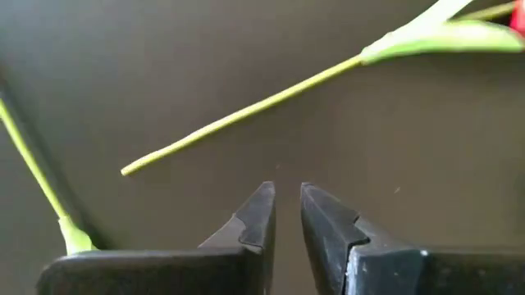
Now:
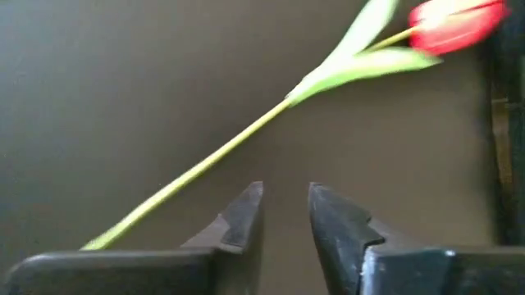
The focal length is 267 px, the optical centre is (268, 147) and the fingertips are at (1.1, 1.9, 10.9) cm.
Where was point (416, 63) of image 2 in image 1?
[506, 43]
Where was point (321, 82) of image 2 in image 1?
[401, 44]
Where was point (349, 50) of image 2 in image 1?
[439, 16]
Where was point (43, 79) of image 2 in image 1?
out of view
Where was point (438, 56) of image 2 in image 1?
out of view
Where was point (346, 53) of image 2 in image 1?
[434, 18]
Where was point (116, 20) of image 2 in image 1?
out of view
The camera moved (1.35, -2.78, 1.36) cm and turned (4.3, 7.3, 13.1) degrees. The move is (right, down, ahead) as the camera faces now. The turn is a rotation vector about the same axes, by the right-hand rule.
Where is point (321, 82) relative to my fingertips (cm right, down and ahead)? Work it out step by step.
In image 1: (401, 44)
Lens distortion: small
Corrected for the turn = (401, 44) rotated by (-4.3, -7.3, -13.1) degrees = (336, 49)
Parallax in y = 49 - 82 = -33 px
Pixels from centre = 49 - 147 = -98 px
Depth = (focal length * move down - pixels from centre * move ahead) / parallax = (267 * (-2.78) - (-98) * 1.36) / (-33) = (-742.26 - (-133.28)) / (-33) = -608.98 / (-33) = 18.5 cm
Right of the camera = (x - centre x) * depth / focal length = (321 - 268) * 18.5 / 267 = 3.7 cm
Down from the camera = (y - centre y) * depth / focal length = (82 - 147) * 18.5 / 267 = -4.5 cm
From the fingertips = (right, down, depth) - fingertips = (3.7, -4.5, 18.5) - (1.1, 1.9, 10.9) = (2.6, -6.4, 7.6) cm
Is that point where the fingertips would close? no
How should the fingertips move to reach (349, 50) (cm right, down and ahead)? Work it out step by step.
In image 1: (439, 16)
Lens distortion: small
Corrected for the turn = (439, 16) rotated by (-4.3, -7.3, -13.1) degrees = (362, 19)
Parallax in y = 19 - 50 = -31 px
Pixels from centre = 19 - 147 = -128 px
Depth = (focal length * move down - pixels from centre * move ahead) / parallax = (267 * (-2.78) - (-128) * 1.36) / (-31) = (-742.26 - (-174.08)) / (-31) = -568.18 / (-31) = 18.3 cm
Right of the camera = (x - centre x) * depth / focal length = (349 - 268) * 18.3 / 267 = 5.6 cm
Down from the camera = (y - centre y) * depth / focal length = (50 - 147) * 18.3 / 267 = -6.6 cm
From the fingertips = (right, down, depth) - fingertips = (5.6, -6.6, 18.3) - (1.1, 1.9, 10.9) = (4.5, -8.5, 7.4) cm
Is that point where the fingertips would close? no
